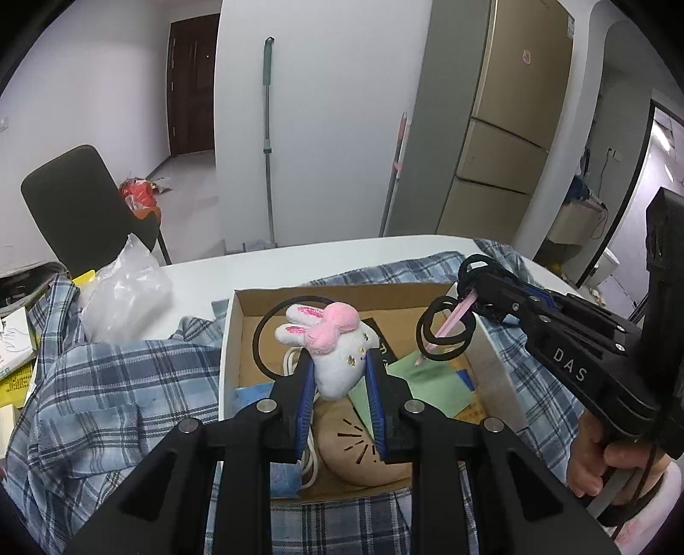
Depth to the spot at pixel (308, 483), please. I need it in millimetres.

148 millimetres, roughly.

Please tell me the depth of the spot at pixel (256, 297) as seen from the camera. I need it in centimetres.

Its depth is about 23.9 centimetres.

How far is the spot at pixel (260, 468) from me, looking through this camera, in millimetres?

About 50 millimetres from the camera.

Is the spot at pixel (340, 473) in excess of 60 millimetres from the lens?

Yes

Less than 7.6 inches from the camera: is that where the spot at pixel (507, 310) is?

Yes

